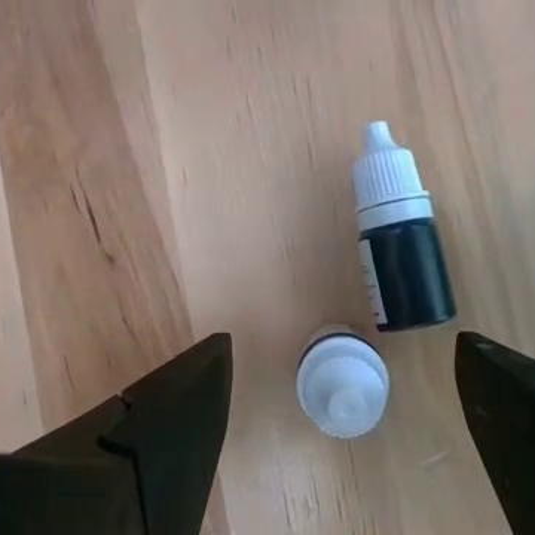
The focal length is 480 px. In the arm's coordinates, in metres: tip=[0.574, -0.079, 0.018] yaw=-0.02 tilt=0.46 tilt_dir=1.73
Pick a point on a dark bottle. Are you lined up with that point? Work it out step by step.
Dark bottle: at (404, 254)
Spot straight below the gripper: (347, 350)
Gap right in the image ~ 0.013 m
Gap up in the image ~ 0.021 m
Image right, in the arm's axes = (cos(yaw), sin(yaw)) = (cos(-0.02), sin(-0.02)) = (1.000, -0.020)
Image up, in the arm's axes = (-sin(yaw), cos(yaw)) = (0.020, 1.000)
Move = gap right * image right + gap up * image up = 0.013 * (1.000, -0.020) + 0.021 * (0.020, 1.000) = (0.013, 0.021) m
Goal = tip + move = (0.574, -0.079) + (0.013, 0.021) = (0.587, -0.058) m
Distance to move = sqrt(0.013**2 + 0.021**2) = 0.025 m
Lined up (within 0.02 m)? 0.025 >= 0.02, so no
